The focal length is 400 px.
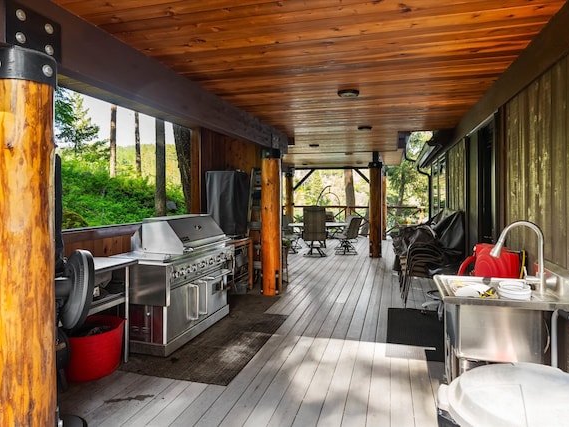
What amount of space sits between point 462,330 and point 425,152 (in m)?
7.77

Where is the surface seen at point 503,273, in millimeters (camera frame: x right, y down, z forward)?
(1516, 415, 2731)

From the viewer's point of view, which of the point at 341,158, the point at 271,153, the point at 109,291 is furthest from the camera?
the point at 341,158

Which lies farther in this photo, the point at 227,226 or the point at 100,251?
the point at 227,226

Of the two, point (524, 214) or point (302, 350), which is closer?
point (524, 214)

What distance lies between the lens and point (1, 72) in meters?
1.69

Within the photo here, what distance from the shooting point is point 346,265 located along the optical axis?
7805 mm

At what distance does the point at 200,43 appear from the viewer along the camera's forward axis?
98.5 inches

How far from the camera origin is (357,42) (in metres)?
2.48

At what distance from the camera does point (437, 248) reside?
4602 mm

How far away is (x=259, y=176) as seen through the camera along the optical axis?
6.15 meters

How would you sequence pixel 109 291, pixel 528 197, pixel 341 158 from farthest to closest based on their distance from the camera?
pixel 341 158, pixel 109 291, pixel 528 197

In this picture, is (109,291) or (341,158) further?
(341,158)

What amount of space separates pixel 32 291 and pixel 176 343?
194 centimetres

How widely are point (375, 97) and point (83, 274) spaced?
2.98 meters

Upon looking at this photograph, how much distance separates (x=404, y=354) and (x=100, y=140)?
11.3ft

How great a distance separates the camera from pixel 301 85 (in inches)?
133

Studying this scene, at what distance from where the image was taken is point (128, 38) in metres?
2.43

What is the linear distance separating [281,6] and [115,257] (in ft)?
8.18

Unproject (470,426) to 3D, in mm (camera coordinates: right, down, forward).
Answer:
(503, 576, 1068)

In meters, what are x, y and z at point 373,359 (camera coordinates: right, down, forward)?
(0.73, 1.20, 3.26)

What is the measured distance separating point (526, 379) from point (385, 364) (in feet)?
6.85

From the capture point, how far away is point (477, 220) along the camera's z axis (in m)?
4.40
